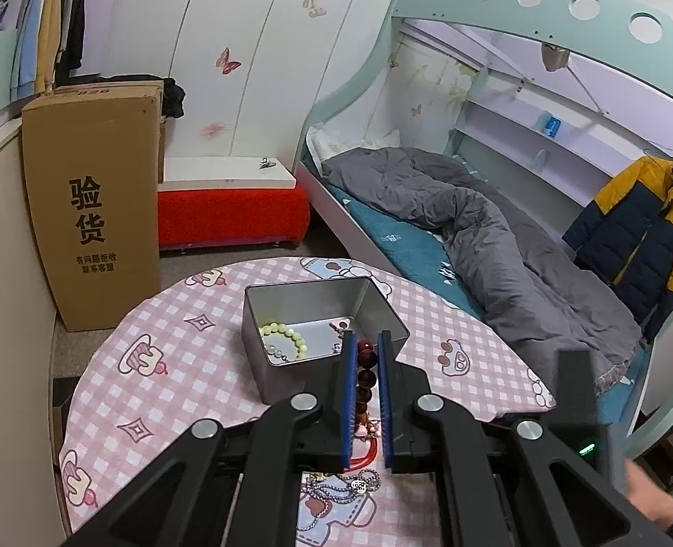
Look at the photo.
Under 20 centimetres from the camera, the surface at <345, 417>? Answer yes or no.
yes

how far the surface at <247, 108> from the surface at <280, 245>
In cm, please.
about 74 centimetres

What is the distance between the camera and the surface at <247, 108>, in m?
about 1.41 metres

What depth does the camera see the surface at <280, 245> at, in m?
about 1.69 metres

